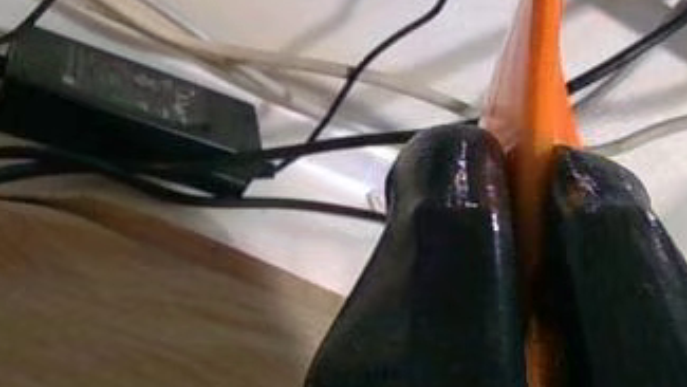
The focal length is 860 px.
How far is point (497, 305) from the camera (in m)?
0.067
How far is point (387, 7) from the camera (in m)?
0.496
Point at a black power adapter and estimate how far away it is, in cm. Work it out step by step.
Position in the image: (72, 96)
Edges: (2, 75), (251, 149)
Span in pixels = √((251 - 2)² + (149 - 75)²) = 260 px
True span ≈ 12.7 cm
Distance = focal length · true span / span in pixels = 860 · 12.7 / 260 = 42.0 cm
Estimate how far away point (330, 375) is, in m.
0.067
